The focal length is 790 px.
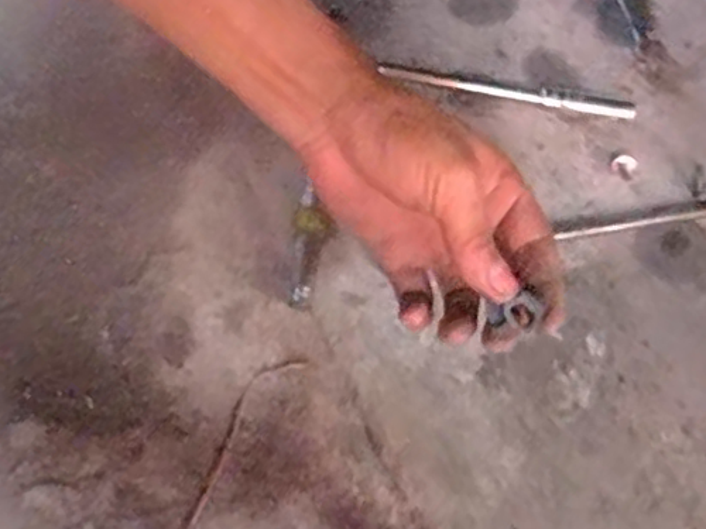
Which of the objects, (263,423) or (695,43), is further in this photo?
(695,43)

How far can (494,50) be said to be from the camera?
0.57 metres

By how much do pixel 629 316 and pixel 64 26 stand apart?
440 mm

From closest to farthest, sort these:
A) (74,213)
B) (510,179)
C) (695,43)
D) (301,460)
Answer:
(510,179) < (301,460) < (74,213) < (695,43)

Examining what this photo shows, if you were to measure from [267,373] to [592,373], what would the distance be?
0.19 metres

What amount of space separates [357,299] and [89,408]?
167 mm

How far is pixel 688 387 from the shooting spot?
47.2 cm

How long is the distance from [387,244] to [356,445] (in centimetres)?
12.4

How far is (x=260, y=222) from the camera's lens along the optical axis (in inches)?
19.90

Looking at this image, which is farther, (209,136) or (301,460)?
(209,136)

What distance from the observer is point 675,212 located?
1.703ft

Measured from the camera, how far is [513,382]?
466 mm

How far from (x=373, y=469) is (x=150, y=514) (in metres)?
0.12

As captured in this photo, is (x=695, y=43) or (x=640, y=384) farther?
(x=695, y=43)

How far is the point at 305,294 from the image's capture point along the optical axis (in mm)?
468

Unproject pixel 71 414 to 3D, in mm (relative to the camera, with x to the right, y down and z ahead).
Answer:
(-160, 84, 451)

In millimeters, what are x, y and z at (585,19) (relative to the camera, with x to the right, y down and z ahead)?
(173, -183, 582)

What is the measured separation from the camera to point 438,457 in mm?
445

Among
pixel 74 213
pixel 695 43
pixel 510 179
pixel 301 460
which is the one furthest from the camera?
pixel 695 43

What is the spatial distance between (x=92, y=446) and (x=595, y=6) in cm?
46.2

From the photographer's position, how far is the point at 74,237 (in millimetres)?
496

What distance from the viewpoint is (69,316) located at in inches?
18.68

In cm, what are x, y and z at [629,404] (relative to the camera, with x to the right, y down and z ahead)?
(15.7, 7.9, 46.6)
